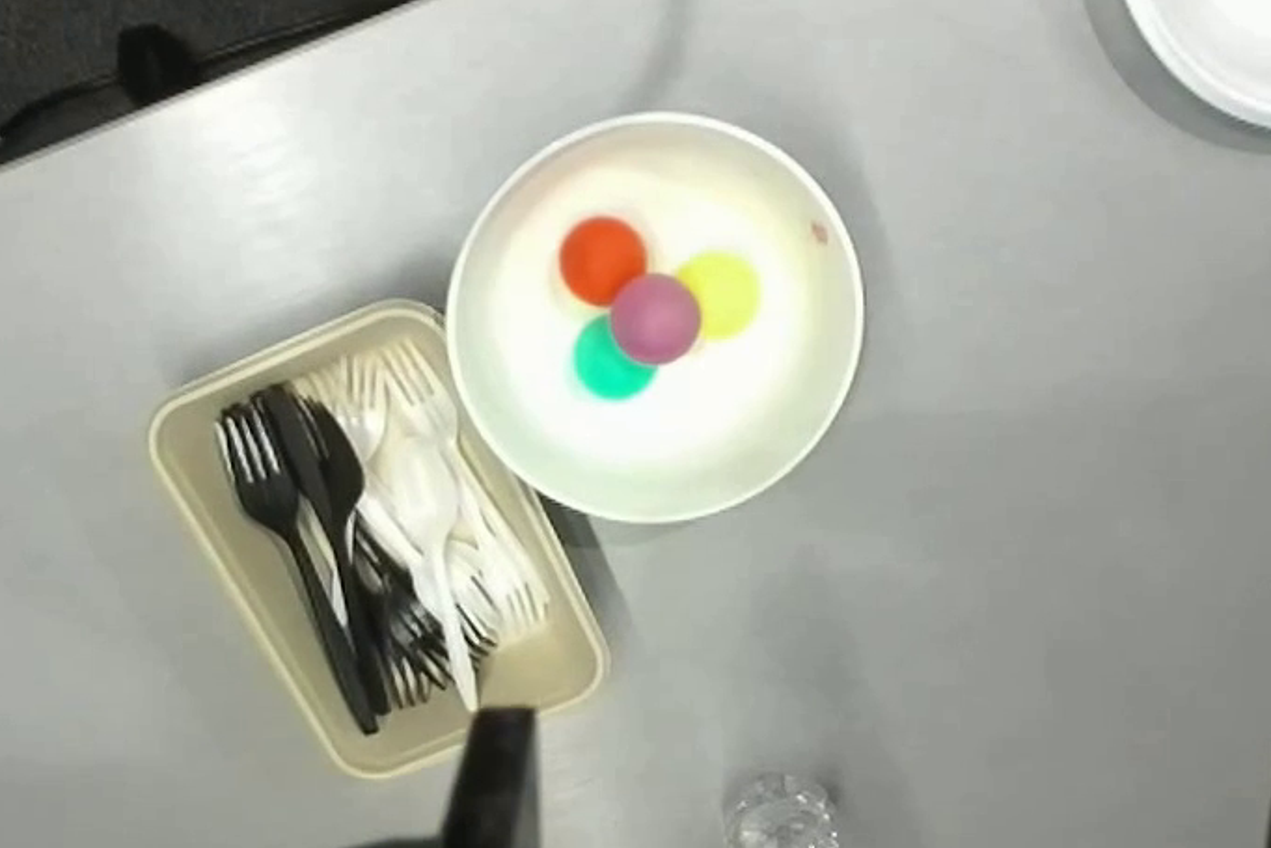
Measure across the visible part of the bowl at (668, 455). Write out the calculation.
Real size ~ 18.0 cm
Opposite edges: (448, 318), (861, 318)
Size in the image = 861 - 448 = 413 px
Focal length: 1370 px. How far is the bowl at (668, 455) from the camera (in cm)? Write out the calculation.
Depth = focal length * real size / size in the image = 1370 * 18.0 / 413 = 59.7 cm
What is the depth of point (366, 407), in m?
0.651
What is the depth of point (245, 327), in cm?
64.2
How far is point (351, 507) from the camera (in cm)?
66.3
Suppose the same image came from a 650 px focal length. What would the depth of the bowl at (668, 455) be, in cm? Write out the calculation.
Depth = focal length * real size / size in the image = 650 * 18.0 / 413 = 28.3 cm
